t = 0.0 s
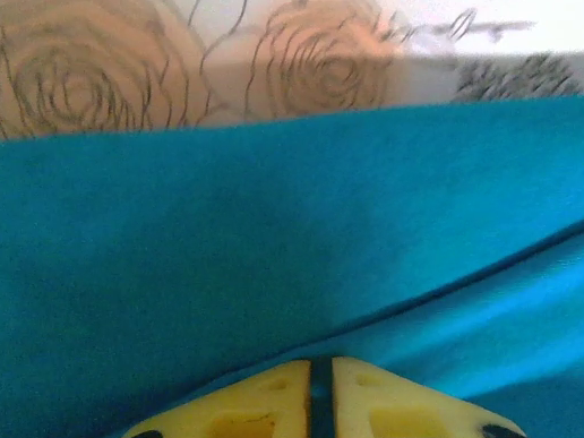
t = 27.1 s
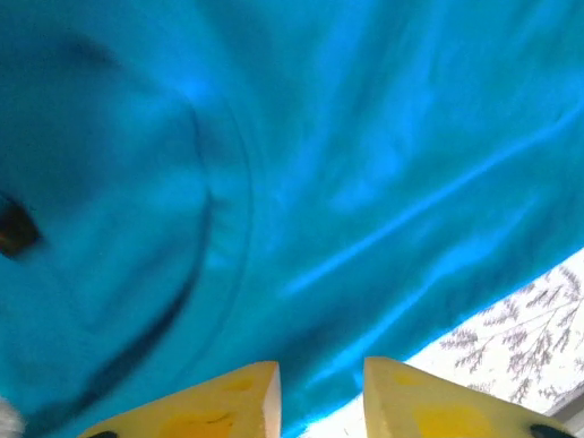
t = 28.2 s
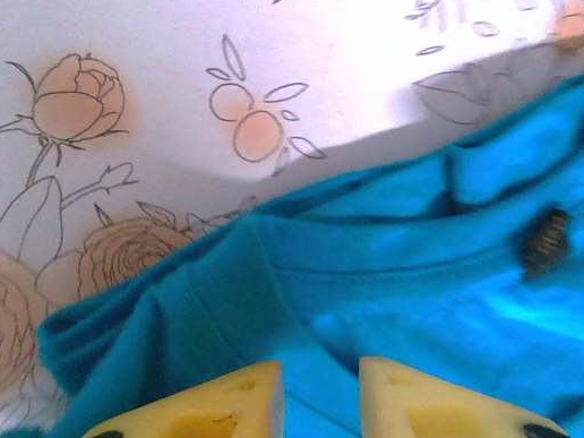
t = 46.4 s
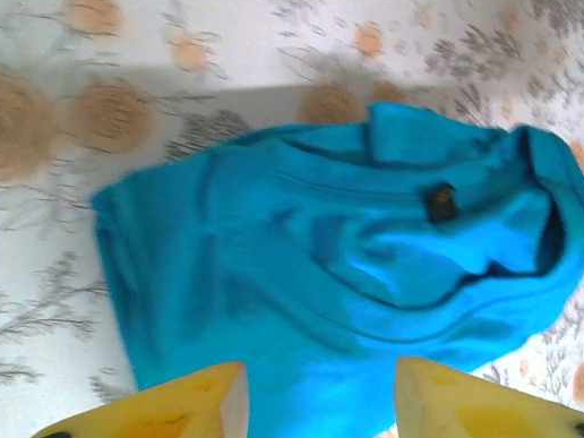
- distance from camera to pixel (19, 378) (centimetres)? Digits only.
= 16.4
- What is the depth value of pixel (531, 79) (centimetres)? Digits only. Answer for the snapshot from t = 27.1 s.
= 18.0
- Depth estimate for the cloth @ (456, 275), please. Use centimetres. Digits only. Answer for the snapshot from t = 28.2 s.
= 11.4
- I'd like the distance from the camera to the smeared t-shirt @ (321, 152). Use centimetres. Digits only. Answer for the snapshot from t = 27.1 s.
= 16.4
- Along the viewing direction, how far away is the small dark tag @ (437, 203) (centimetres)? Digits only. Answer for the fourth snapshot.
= 18.6
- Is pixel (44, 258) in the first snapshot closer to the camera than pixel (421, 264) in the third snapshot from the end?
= yes
